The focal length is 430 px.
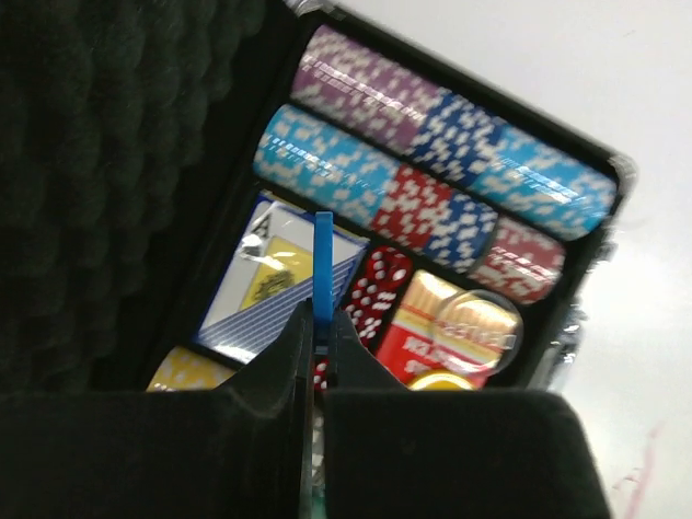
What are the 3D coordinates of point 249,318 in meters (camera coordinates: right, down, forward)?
(-0.054, 0.032, 0.237)

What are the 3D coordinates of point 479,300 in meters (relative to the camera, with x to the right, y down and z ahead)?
(0.075, 0.023, 0.241)

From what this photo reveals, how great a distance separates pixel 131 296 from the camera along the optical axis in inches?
8.48

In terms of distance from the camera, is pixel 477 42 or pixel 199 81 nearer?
pixel 199 81

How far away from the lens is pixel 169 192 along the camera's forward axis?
0.666 feet

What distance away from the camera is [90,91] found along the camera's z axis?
0.120 m

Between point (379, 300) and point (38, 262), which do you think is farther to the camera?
point (379, 300)

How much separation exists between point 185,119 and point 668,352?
32.5 cm

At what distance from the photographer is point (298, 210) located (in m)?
0.235

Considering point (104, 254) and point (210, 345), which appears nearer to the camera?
point (104, 254)

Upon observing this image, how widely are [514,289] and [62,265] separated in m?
0.207

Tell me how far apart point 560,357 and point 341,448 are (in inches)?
10.83

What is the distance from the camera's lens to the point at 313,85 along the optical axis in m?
0.214

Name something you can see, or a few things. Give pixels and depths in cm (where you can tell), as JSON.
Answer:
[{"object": "blue card deck", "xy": [270, 288], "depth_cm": 23.7}, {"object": "red deck", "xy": [407, 350], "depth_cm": 24.3}, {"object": "blue disc", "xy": [323, 261], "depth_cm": 13.3}, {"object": "yellow disc", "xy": [440, 381]}]

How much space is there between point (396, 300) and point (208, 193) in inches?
4.58

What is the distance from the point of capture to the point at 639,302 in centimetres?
27.8

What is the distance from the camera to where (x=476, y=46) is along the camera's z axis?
0.259 metres

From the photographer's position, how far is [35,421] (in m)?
0.039
